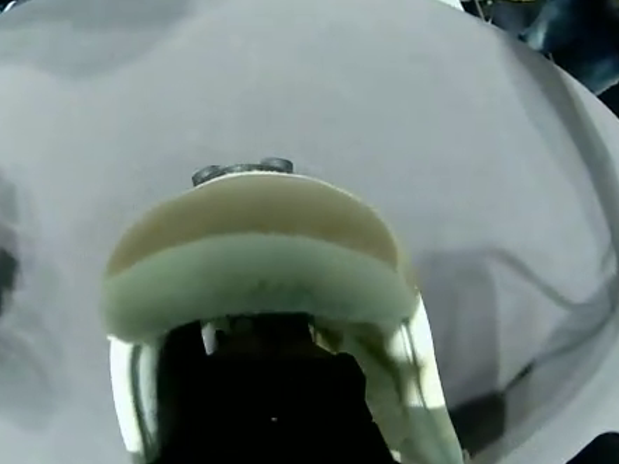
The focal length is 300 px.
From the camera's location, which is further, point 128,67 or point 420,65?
point 420,65

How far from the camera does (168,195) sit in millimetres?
142

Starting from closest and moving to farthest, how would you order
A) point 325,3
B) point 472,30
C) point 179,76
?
point 179,76, point 325,3, point 472,30

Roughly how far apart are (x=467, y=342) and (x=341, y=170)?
0.131 metres

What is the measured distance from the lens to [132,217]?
0.448 feet

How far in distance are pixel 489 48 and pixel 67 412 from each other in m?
0.439

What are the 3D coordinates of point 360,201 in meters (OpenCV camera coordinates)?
(0.027, -0.016, 0.153)

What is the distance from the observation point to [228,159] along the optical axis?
14.9 centimetres

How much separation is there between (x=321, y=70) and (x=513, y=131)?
16.1 centimetres

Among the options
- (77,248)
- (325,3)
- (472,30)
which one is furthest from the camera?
(472,30)

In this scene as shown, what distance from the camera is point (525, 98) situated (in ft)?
0.656

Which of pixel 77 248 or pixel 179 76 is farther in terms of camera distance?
pixel 179 76

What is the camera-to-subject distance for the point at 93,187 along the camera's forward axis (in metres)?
0.134

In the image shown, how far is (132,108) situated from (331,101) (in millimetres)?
121

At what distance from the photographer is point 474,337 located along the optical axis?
6.24 inches

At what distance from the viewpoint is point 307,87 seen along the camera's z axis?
0.163 metres

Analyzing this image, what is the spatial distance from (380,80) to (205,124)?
0.374ft

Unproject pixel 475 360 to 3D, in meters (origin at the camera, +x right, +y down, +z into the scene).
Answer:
(0.108, 0.083, 0.157)

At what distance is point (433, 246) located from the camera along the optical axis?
161 millimetres

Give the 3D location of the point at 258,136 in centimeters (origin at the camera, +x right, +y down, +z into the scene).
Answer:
(-2.7, -5.2, 15.4)

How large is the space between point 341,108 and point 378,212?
65 millimetres

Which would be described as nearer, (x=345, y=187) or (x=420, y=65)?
(x=345, y=187)

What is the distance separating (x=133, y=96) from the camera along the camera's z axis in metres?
0.145
